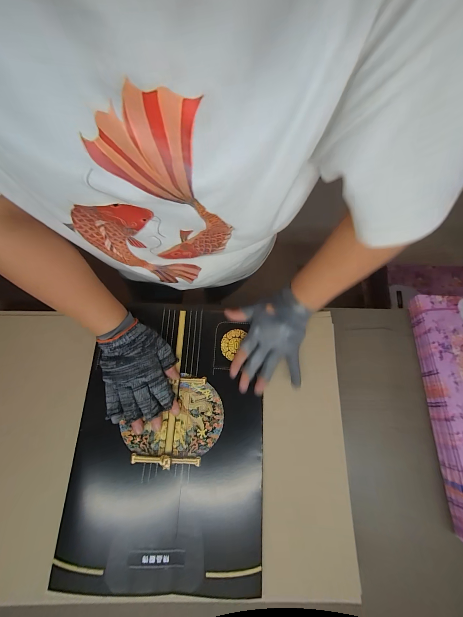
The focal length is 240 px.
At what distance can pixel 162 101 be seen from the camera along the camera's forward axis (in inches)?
5.82

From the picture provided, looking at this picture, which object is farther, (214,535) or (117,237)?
(214,535)

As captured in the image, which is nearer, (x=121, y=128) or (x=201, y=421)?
(x=121, y=128)

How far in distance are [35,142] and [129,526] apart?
0.452 meters

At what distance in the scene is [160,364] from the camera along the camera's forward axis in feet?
1.248

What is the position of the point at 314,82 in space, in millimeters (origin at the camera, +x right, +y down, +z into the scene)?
(47, -128, 138)

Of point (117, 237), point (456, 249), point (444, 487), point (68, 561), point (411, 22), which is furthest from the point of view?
point (456, 249)

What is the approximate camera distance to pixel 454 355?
0.433 meters

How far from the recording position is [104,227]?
0.246 metres

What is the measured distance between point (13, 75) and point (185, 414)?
0.393 m

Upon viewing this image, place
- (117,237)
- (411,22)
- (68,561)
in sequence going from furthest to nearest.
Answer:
(68,561) → (117,237) → (411,22)

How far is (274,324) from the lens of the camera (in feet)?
1.287

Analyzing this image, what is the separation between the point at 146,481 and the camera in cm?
35.8

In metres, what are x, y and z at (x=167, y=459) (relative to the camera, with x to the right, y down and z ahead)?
(-0.097, 0.227, 0.366)

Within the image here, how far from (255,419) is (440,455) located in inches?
12.79

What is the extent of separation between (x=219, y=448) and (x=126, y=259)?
30.6cm

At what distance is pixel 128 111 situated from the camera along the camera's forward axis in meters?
0.143

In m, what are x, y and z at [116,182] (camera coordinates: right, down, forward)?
(-0.083, -0.091, 0.175)

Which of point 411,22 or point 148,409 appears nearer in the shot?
point 411,22

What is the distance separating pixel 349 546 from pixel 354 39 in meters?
0.527

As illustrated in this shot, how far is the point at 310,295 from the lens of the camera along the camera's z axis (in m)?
0.357

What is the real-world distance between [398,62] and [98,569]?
0.587m

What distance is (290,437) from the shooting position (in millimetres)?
381
